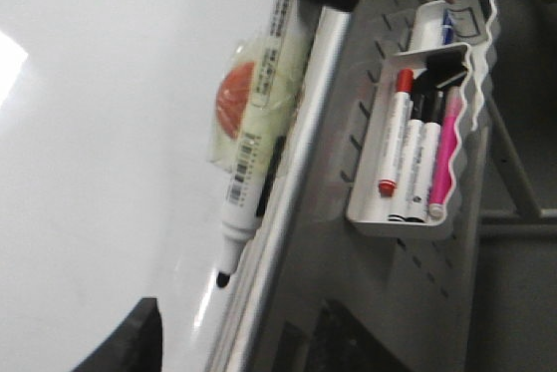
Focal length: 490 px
Question: The marker @ [279, 71]: does the gripper go up or down in its camera picture to point straight at it?
Answer: up

Question: The marker @ [279, 71] — how far ahead of the fingertips along the approach axis? (Unit: centimetres)
Answer: 5.2cm

Question: Compute the x-y correction (end-effector frame, no approach) needed to point the gripper at the red cap @ [405, 76]. (Unit: centimetres)
Answer: 17.4cm right, 0.8cm up

Question: Would a 32cm advance of the TCP along its approach vector fall short of the red cap @ [405, 76]?
Answer: yes

Question: Lateral offset direction of the marker @ [279, 71] relative to the TCP: left or right?
Answer: right

